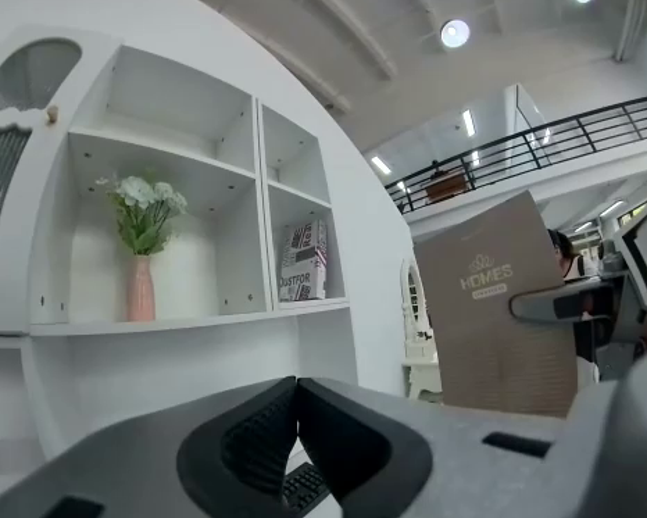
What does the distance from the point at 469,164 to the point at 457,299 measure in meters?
4.65

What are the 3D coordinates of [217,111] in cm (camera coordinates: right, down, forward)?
(-30.9, -46.5, 52.9)

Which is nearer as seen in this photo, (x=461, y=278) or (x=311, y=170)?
(x=461, y=278)

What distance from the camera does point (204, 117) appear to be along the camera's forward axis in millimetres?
531

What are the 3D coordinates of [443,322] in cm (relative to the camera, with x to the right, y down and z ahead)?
(17.5, 8.8, 27.9)

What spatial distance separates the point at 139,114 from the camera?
1.383 feet

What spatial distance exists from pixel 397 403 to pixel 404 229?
8.035 feet

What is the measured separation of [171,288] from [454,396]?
62.3cm

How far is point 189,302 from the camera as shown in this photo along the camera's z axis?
1.543ft

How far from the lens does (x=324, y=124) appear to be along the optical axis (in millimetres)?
1417

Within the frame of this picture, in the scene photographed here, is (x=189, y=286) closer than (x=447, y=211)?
Yes

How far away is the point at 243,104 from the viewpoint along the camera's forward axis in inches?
21.08

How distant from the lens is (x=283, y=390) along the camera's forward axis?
0.09 metres

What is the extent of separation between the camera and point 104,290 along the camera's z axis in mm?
316

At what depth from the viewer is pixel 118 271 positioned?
1.151 ft

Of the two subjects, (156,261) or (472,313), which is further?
(156,261)

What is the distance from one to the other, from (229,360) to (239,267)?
282mm
